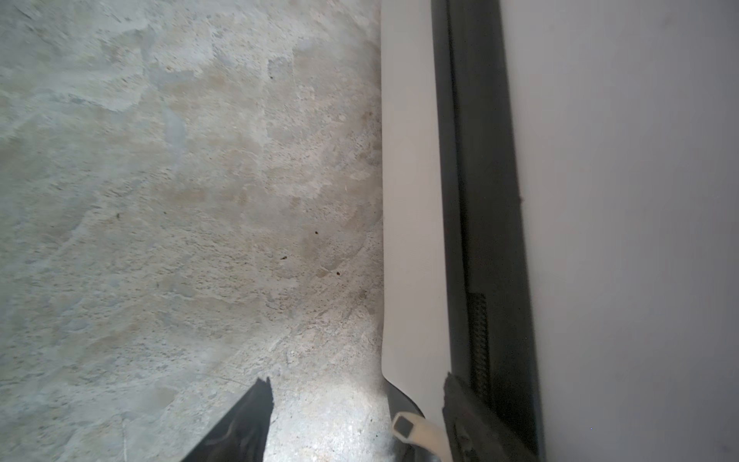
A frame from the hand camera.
1. is the camera less than 400 millimetres away from the spot at pixel x=341, y=109
[a] Yes [b] No
a
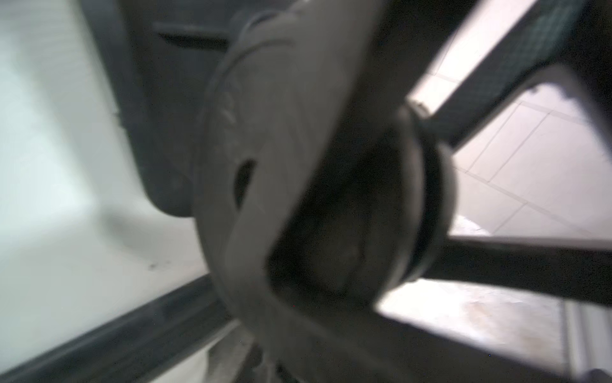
2. is the camera less than 600 millimetres away from the spot at pixel x=500, y=320
[a] Yes [b] No
a
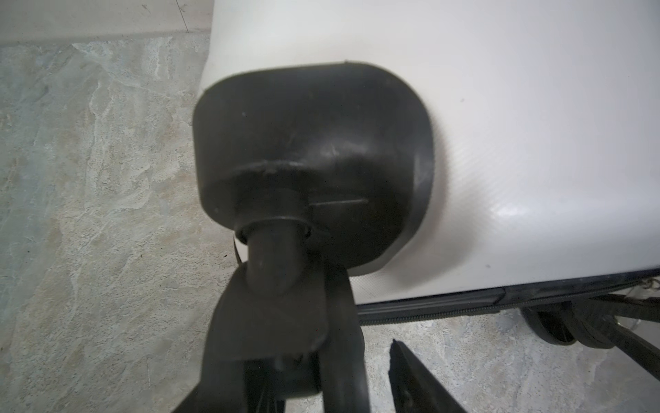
3. is the camera less than 34 millimetres away from the spot at pixel x=582, y=52
[a] No [b] Yes
a
